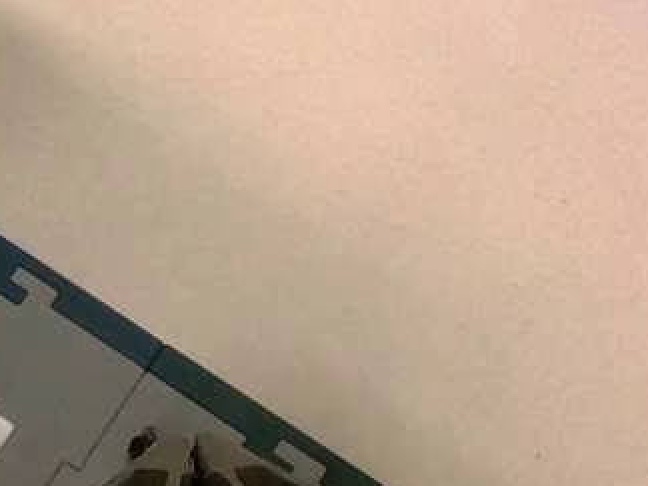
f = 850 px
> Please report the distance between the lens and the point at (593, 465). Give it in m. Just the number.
0.353
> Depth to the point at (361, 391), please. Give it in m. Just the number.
0.349
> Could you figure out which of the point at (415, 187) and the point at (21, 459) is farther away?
point at (415, 187)
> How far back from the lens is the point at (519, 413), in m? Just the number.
0.355
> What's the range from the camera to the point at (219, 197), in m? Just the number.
0.363
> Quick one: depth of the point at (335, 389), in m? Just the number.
0.347
